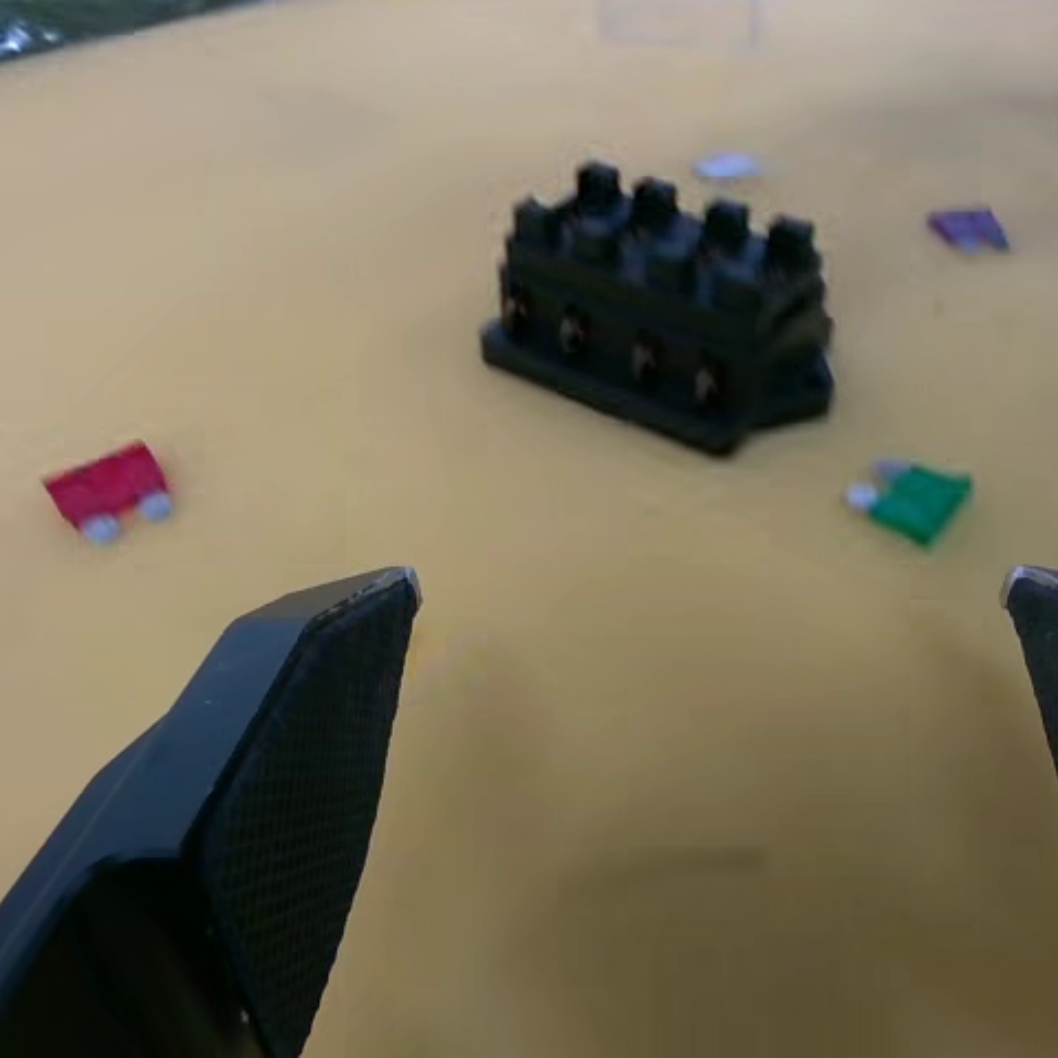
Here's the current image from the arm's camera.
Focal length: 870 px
Question: Scanning the photo from right to left, which object comes up first: the green fuse at pixel [920, 501] or the red fuse at pixel [102, 490]?
Answer: the green fuse

Question: Which side edge of the image does the green fuse at pixel [920, 501] fail to be nearer to than the red fuse at pixel [102, 490], right or left?
Answer: left

